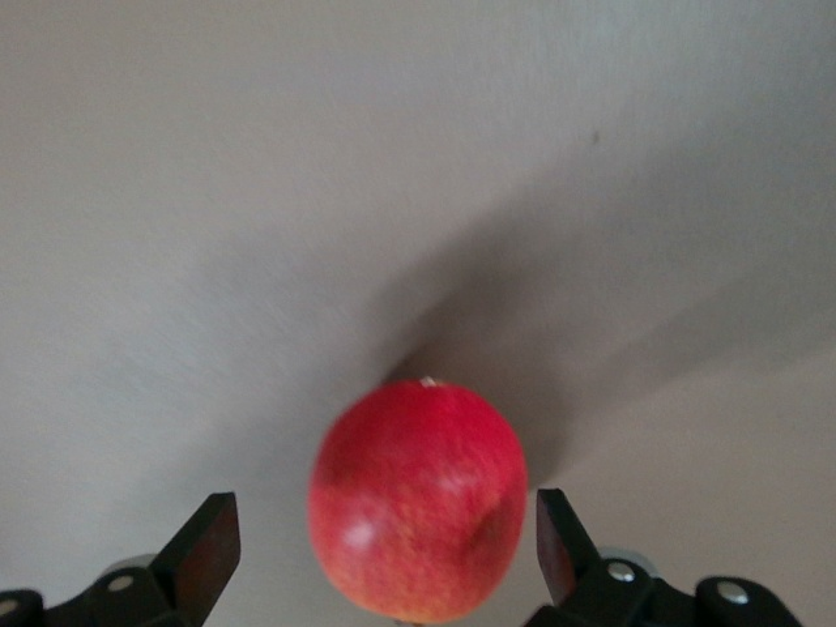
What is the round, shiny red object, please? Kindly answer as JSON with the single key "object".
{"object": "apple"}
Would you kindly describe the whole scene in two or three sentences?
A red apple with some yellowish patches sits against a plain, pale grey-beige surface, between the black fingers of a gripper. Soft shadows spread across the surface behind the apple. Nothing else of note is in view.
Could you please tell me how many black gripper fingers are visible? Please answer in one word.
Two
